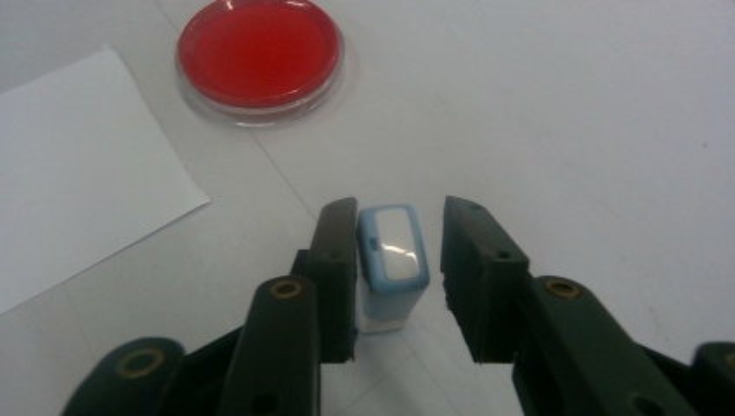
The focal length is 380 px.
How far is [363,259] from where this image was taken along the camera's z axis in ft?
0.28

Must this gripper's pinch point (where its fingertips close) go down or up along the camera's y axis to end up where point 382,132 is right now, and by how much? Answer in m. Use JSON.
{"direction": "up", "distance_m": 0.044}

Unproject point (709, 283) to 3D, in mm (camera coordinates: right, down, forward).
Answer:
(141, 31, 153)

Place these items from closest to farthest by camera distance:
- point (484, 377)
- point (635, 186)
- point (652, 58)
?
point (484, 377), point (635, 186), point (652, 58)

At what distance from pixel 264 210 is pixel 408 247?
8.6cm

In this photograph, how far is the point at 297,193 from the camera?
0.16m

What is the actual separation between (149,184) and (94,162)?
2.9cm

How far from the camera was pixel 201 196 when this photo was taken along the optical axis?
0.520 feet

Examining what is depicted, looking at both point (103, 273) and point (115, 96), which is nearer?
point (103, 273)

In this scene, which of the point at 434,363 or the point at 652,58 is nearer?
the point at 434,363

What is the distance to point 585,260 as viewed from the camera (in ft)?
0.51

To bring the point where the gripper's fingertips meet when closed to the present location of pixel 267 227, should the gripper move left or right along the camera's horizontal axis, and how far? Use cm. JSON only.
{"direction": "left", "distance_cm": 4.9}

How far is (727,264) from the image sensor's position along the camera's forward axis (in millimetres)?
157

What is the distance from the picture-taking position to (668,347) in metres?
0.14

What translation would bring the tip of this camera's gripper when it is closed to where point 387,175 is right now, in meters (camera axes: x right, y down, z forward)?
(0.001, -0.023, 0.054)

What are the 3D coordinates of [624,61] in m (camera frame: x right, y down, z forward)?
(0.142, -0.081, 0.205)

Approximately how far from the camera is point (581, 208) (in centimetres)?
16.4

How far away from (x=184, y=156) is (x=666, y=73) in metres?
0.25

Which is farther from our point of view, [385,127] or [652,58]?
[652,58]

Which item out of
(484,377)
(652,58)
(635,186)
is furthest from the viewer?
(652,58)

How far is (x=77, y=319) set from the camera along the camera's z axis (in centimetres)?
13.5

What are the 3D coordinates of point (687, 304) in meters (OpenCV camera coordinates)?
(0.129, 0.038, 0.149)

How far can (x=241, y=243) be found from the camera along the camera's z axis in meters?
0.15

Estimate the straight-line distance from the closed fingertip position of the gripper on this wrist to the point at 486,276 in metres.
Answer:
0.04

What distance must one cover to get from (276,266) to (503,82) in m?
0.15

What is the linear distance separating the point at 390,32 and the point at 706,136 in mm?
168

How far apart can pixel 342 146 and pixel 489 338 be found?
11.8 centimetres
